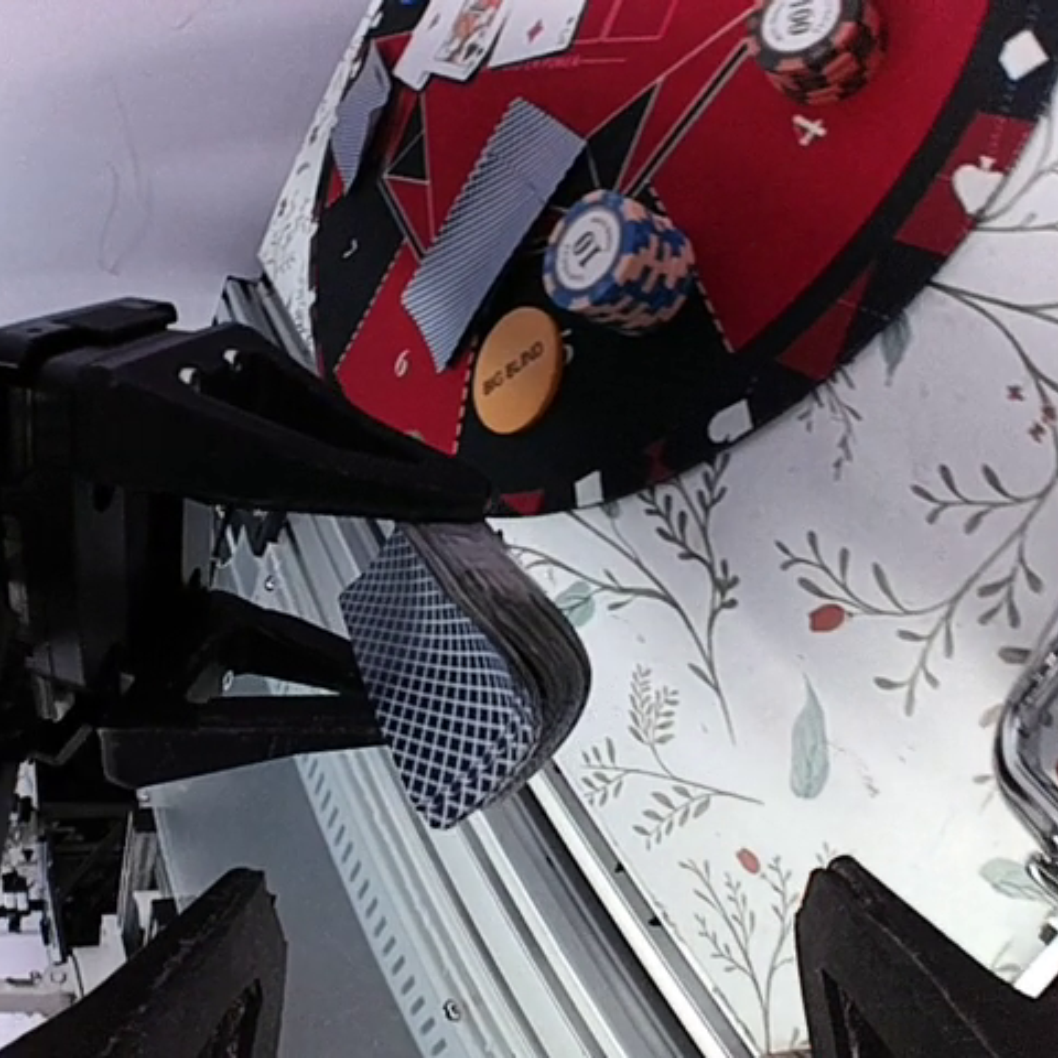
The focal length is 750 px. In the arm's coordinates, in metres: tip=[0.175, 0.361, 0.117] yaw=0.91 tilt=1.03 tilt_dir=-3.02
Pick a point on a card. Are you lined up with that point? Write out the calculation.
Card: pixel (538, 27)
Spot straight below the gripper: (876, 795)
Offset right in the picture ≈ -0.100 m
Offset up in the picture ≈ 0.319 m
Picture right, in the arm's axes = (cos(yaw), sin(yaw)) = (cos(0.91), sin(0.91)) = (0.614, 0.790)
Picture up, in the arm's axes = (-sin(yaw), cos(yaw)) = (-0.790, 0.614)
Move = offset right × picture right + offset up × picture up = -0.100 × (0.614, 0.790) + 0.319 × (-0.790, 0.614) = (-0.313, 0.117) m
New position = tip + move = (0.175, 0.361) + (-0.313, 0.117) = (-0.138, 0.478) m
Distance to move = √((-0.313)² + 0.117²) = 0.334 m
Lined up (within 0.02 m)? 0.334 ≥ 0.02, so no
